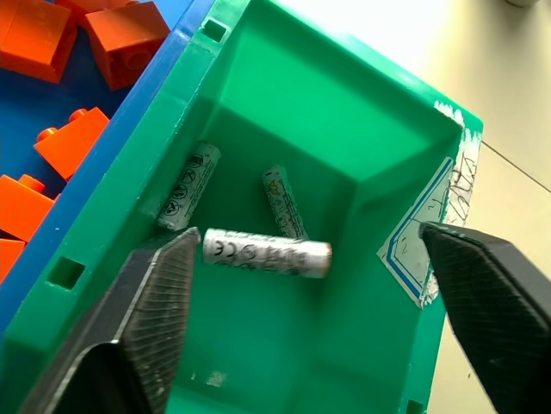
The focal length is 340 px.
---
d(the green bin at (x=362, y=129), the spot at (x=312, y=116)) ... 1.1in
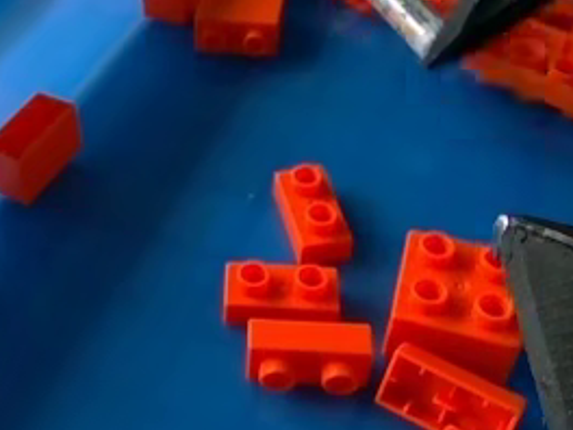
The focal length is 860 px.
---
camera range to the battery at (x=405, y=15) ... 11.1in
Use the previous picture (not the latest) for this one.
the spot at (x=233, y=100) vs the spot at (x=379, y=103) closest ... The spot at (x=379, y=103)
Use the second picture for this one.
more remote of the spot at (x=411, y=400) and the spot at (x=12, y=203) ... The spot at (x=12, y=203)
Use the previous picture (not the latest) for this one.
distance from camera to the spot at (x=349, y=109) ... 6.4in
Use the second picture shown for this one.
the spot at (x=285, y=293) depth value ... 9.2in
